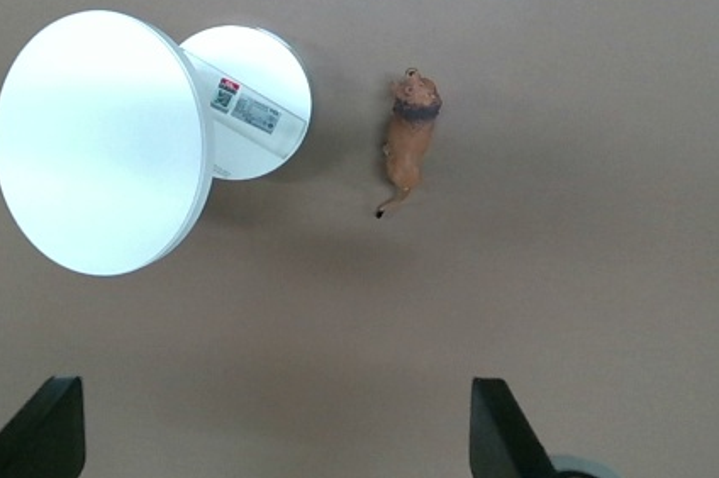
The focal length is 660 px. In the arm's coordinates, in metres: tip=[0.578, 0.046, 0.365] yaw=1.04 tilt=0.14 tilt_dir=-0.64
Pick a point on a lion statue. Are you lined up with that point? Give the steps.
Lion statue: at (409, 138)
Where the gripper would land: (314, 115)
Offset right in the picture ~ 0.069 m
Offset up in the picture ~ -0.007 m
Picture right, in the arm's axes = (cos(yaw), sin(yaw)) = (cos(1.04), sin(1.04)) = (0.506, 0.862)
Picture up, in the arm's axes = (-sin(yaw), cos(yaw)) = (-0.862, 0.506)
Move = offset right * picture right + offset up * picture up = 0.069 * (0.506, 0.862) + (-0.007) * (-0.862, 0.506) = (0.041, 0.056) m
Target = tip + move = (0.578, 0.046) + (0.041, 0.056) = (0.619, 0.102) m
Length of the move = sqrt(0.041**2 + 0.056**2) = 0.069 m
Lined up (within 0.02 m)? 0.069 >= 0.02, so no
